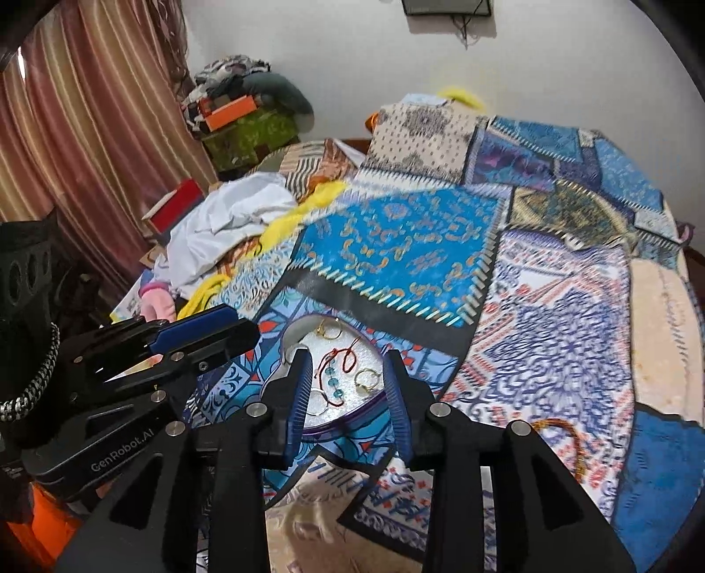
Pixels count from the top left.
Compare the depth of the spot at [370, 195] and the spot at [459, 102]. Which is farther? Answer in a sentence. That would be the spot at [459, 102].
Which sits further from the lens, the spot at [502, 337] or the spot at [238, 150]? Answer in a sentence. The spot at [238, 150] is deeper.
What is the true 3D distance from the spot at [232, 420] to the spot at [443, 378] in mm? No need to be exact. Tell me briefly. Estimated: 172 millimeters.
